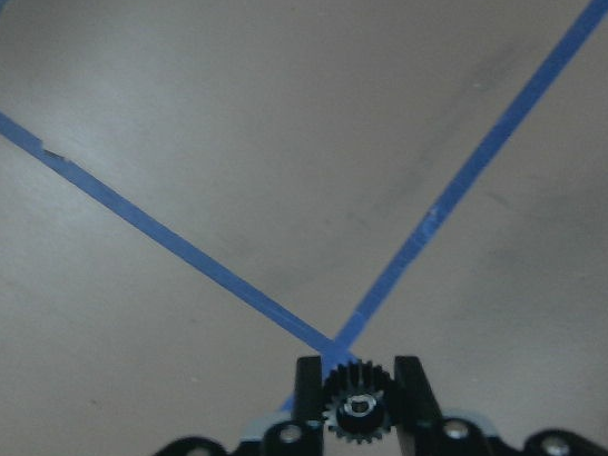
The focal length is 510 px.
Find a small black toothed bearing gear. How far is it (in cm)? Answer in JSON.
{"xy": [358, 387], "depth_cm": 14.6}
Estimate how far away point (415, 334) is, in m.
0.282
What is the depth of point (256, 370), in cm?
29.1
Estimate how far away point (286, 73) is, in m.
0.259
